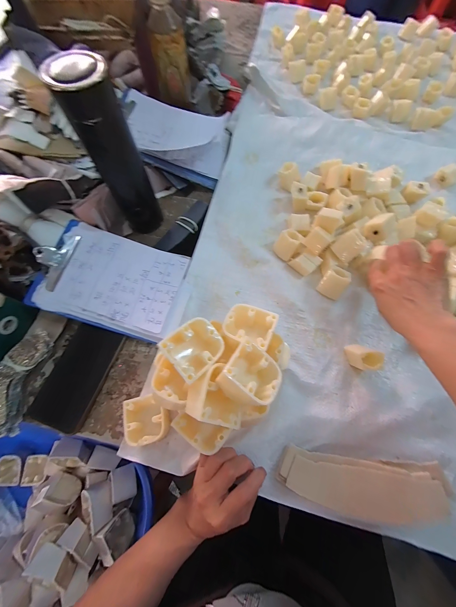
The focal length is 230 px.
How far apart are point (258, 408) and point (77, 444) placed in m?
0.391

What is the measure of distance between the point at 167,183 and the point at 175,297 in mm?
252

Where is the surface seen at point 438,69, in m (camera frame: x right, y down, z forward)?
(0.545, -0.608, 0.603)

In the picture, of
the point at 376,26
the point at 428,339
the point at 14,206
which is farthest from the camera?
the point at 376,26

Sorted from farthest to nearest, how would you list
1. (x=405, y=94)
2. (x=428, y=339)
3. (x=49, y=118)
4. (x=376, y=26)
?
(x=376, y=26) > (x=405, y=94) > (x=49, y=118) > (x=428, y=339)

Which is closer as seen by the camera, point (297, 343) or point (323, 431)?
point (323, 431)

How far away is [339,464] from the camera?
0.290 meters

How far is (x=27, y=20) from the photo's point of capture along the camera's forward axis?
0.402m

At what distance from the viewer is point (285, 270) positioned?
39.9 centimetres

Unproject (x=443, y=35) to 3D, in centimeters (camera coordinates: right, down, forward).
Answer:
(58.5, -72.7, 63.0)

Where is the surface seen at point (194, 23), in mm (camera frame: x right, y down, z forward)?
(-76, -628, 521)

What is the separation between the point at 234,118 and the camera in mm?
505

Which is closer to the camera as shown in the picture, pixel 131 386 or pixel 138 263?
pixel 131 386

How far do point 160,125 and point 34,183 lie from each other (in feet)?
0.806

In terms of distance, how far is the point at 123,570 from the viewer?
26.6 centimetres

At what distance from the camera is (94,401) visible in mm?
329

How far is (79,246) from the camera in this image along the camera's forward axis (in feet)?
1.190

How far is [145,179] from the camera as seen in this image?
369 mm

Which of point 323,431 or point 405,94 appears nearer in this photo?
point 323,431

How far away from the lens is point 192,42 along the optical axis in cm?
53.7

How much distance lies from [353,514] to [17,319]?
0.516m

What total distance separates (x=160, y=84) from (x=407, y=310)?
0.631 meters

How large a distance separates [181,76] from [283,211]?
346 millimetres
